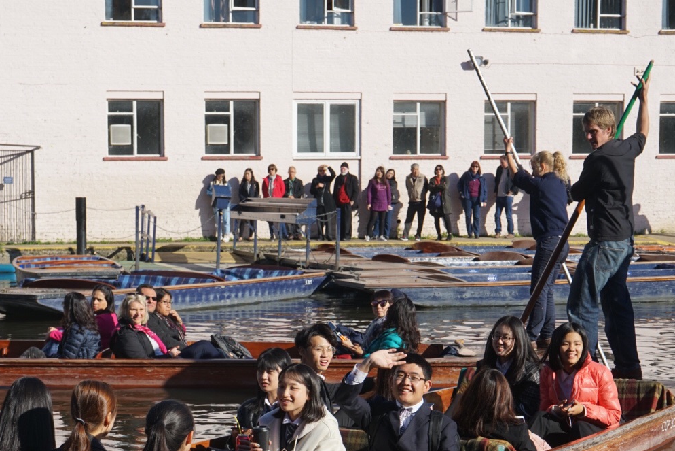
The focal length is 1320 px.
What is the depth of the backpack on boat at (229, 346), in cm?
1185.9
